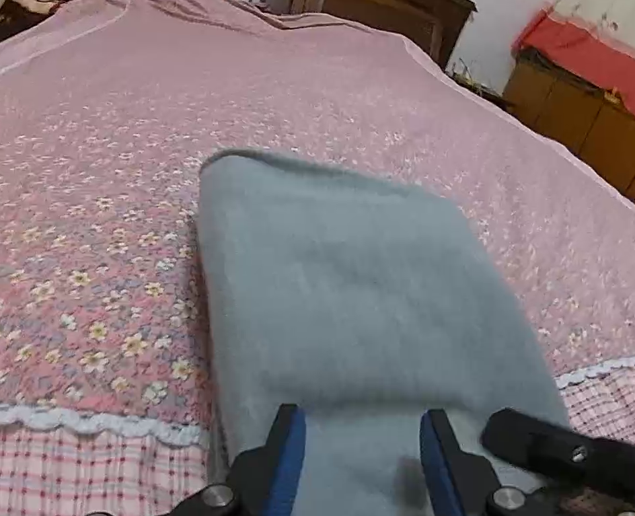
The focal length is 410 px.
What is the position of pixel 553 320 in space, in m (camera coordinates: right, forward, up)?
(0.171, 0.263, -0.042)

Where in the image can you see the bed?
(40, 204)

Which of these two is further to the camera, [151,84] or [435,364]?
[151,84]

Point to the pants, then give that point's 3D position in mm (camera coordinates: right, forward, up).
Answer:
[356,284], at (18, 188, -12)

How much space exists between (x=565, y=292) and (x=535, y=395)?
0.181 meters

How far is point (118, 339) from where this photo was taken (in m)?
0.158

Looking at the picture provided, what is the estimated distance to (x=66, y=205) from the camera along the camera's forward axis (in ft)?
0.718

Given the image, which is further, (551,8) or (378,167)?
(551,8)

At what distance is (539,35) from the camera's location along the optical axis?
7.519 feet

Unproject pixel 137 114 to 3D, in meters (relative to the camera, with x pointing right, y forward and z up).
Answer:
(-0.175, 0.358, 0.143)

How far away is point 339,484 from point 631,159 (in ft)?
7.665

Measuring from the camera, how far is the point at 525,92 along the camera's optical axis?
241.9cm

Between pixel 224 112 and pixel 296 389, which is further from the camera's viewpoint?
pixel 224 112

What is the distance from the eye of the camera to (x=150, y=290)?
186 millimetres

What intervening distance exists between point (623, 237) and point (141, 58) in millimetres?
782

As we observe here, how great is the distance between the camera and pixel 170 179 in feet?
0.888

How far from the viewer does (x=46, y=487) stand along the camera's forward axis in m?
0.102

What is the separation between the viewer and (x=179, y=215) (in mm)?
239

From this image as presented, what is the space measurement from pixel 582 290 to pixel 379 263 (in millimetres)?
240
